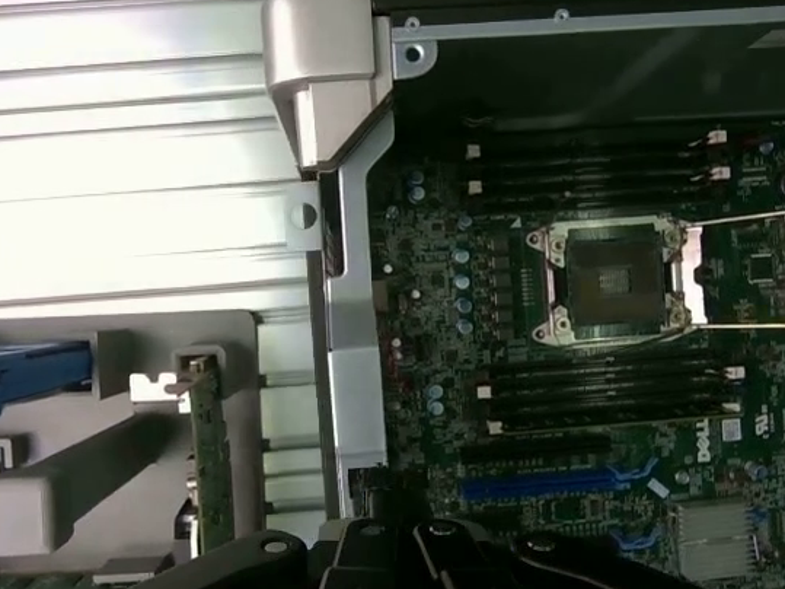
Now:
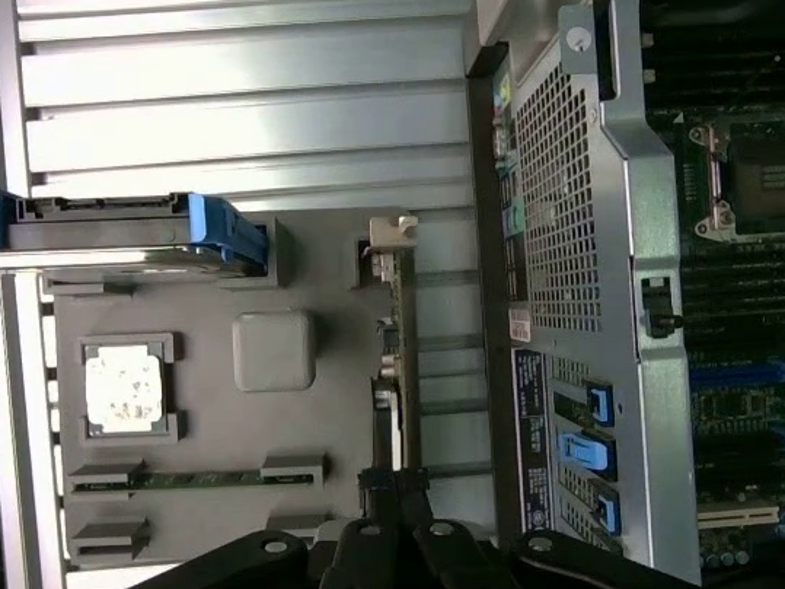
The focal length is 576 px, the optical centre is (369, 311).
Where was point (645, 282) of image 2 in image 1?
[354, 470]
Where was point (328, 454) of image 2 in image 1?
[170, 554]
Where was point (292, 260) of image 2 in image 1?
[130, 364]
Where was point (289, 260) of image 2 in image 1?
[126, 365]
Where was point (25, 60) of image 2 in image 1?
out of view
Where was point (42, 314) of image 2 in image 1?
out of view
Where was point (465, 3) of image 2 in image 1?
hidden
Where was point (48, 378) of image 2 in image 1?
out of view
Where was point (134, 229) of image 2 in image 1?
out of view
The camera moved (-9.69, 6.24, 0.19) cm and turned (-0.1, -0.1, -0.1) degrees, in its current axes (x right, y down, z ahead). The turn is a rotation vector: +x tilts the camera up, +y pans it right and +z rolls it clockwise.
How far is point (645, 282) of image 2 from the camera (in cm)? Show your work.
Same point in image 1: (354, 470)
Lens distortion: small
Corrected for the turn = (354, 470) rotated by (0.1, 0.1, 0.1) degrees = (355, 469)
Parallax in x = 355 - 645 = -290 px
Pixels from centre = 355 - 369 = -14 px
Depth = (focal length * move right - pixels from centre * move ahead) / parallax = (576 * (-9.69) - (-14) * 0.19) / (-290) = (-5581.44 - (-2.66)) / (-290) = -5578.78 / (-290) = 19.2 cm
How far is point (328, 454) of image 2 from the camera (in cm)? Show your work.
Same point in image 1: (170, 554)
Lens distortion: small
Corrected for the turn = (170, 554) rotated by (0.1, 0.1, 0.1) degrees = (171, 552)
Parallax in x = 171 - 328 = -157 px
Pixels from centre = 171 - 369 = -198 px
Depth = (focal length * move right - pixels from centre * move ahead) / parallax = (576 * (-9.69) - (-198) * 0.19) / (-157) = (-5581.44 - (-37.62)) / (-157) = -5543.82 / (-157) = 35.3 cm
